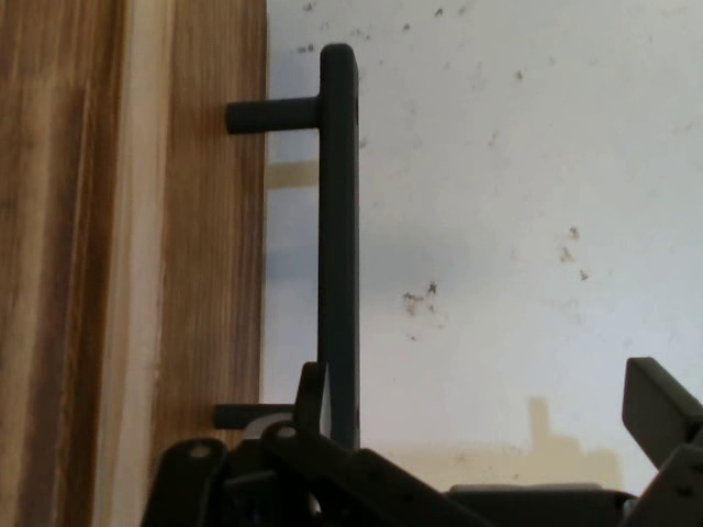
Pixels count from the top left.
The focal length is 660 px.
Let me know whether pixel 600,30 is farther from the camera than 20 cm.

yes

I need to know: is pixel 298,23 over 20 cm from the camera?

yes

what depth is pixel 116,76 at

23 cm

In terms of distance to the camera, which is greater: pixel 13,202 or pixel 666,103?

pixel 666,103

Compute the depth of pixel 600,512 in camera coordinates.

10 cm

